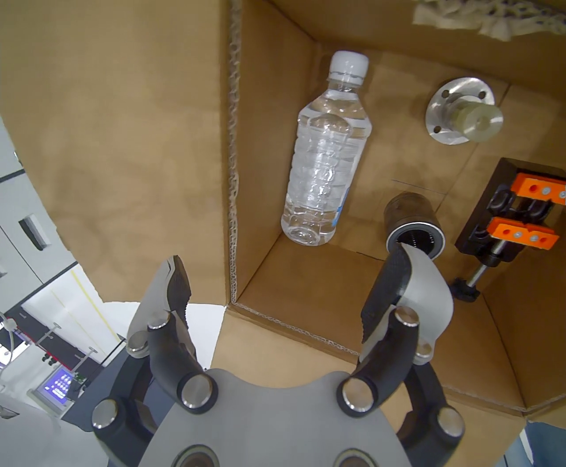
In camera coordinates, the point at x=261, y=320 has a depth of 8 inches.
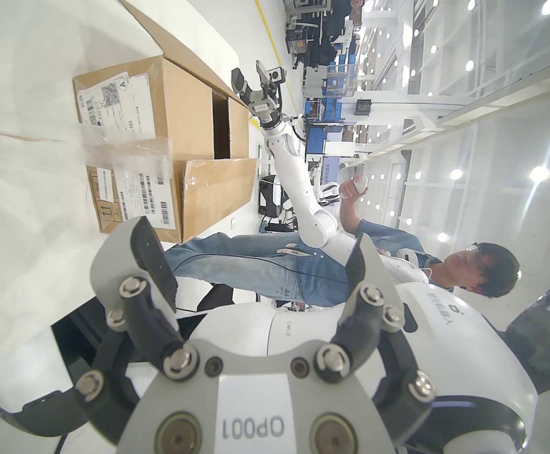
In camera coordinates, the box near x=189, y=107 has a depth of 11 inches.
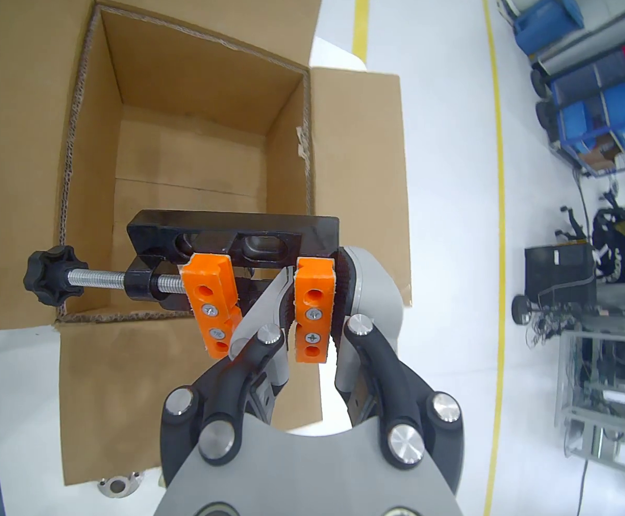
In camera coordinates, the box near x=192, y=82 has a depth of 12 inches.
